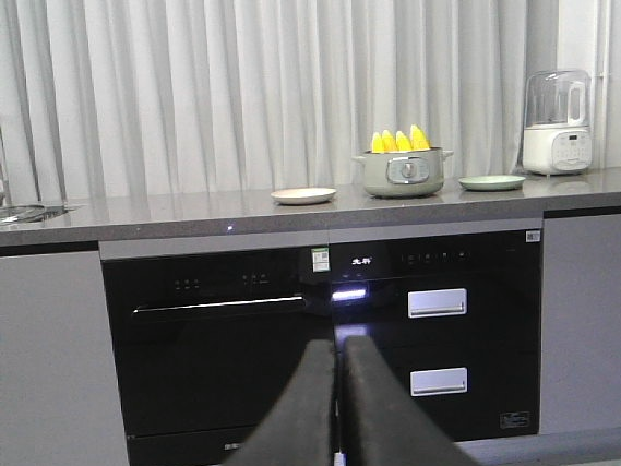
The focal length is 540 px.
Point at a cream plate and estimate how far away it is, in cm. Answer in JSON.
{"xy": [301, 195], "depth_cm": 166.1}
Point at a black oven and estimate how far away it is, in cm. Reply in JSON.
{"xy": [212, 330], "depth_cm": 143.5}
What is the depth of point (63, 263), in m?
1.36
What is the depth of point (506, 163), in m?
2.05
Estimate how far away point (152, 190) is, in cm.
197.7
